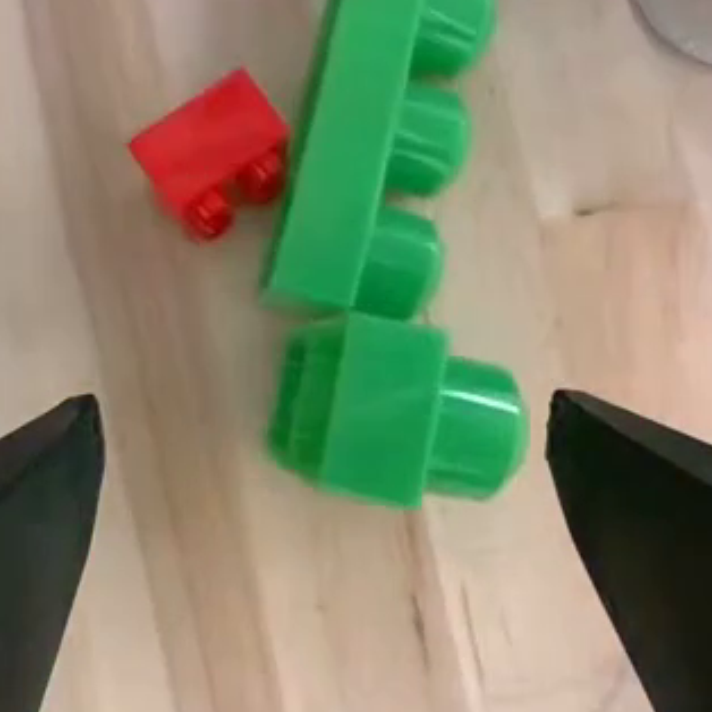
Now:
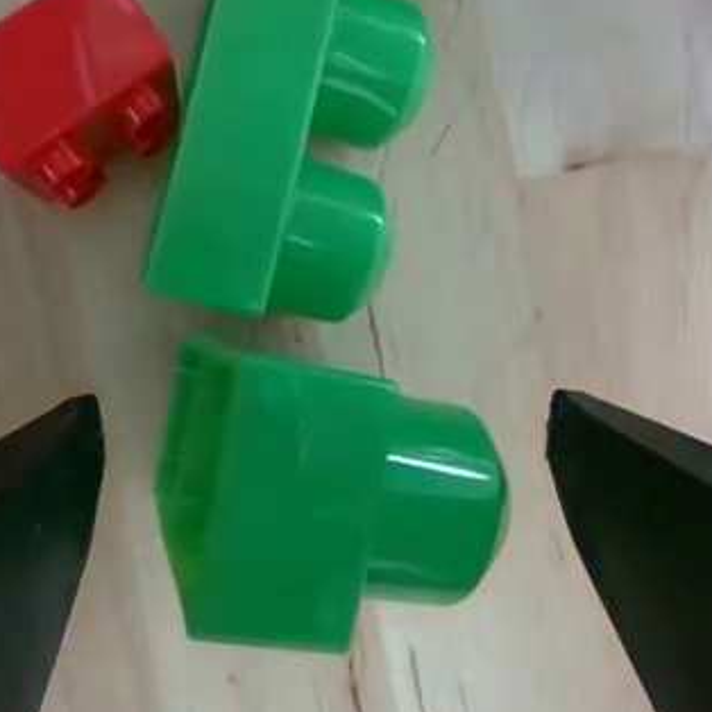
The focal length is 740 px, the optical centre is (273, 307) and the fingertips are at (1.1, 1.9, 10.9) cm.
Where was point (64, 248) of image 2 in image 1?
[199, 271]
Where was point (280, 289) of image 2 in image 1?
[363, 294]
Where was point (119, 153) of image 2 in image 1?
[243, 203]
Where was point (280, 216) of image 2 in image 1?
[364, 241]
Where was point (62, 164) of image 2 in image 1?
[213, 207]
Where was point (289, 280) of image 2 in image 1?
[369, 288]
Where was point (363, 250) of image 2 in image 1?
[423, 269]
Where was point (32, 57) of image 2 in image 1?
[195, 135]
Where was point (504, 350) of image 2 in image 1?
[533, 349]
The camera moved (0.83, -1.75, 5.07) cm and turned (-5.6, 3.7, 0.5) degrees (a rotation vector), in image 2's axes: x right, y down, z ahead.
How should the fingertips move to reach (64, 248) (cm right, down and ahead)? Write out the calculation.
Same point in image 1: (199, 271)
Lens distortion: small
Without the rotation = (199, 271) rotated by (5.6, -3.7, -0.5) degrees = (149, 198)
Parallax in x = 149 - 64 = 85 px
Pixels from centre = 149 - 273 = -124 px
Depth = (focal length · move right - pixels from centre · move ahead) / parallax = (740 · 0.83 - (-124) · 5.07) / 85 = (614.2 - (-628.68)) / 85 = 1242.88 / 85 = 14.6 cm
Right of the camera = (x - centre x) · depth / focal length = (64 - 273) · 14.6 / 740 = -4.1 cm
Down from the camera = (y - centre y) · depth / focal length = (248 - 307) · 14.6 / 740 = -1.2 cm
Offset = (right, down, depth) - fingertips = (-4.1, -1.2, 14.6) - (1.1, 1.9, 10.9) = (-5.2, -3.1, 3.7) cm
Between the fingers? no
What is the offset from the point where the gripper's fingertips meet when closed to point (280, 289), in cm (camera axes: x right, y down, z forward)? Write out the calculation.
Same point in image 1: (363, 294)
Lens distortion: small
Without the rotation = (363, 294) rotated by (5.6, -3.7, -0.5) degrees = (315, 221)
Parallax in y = 221 - 289 = -68 px
Pixels from centre = 221 - 307 = -86 px
Depth = (focal length · move down - pixels from centre · move ahead) / parallax = (740 · (-1.75) - (-86) · 5.07) / (-68) = (-1295 - (-436.02)) / (-68) = -858.98 / (-68) = 12.6 cm
Right of the camera = (x - centre x) · depth / focal length = (280 - 273) · 12.6 / 740 = 0.1 cm
Down from the camera = (y - centre y) · depth / focal length = (289 - 307) · 12.6 / 740 = -0.3 cm
Offset = (right, down, depth) - fingertips = (0.1, -0.3, 12.6) - (1.1, 1.9, 10.9) = (-1.0, -2.2, 1.7) cm
Between the fingers? no
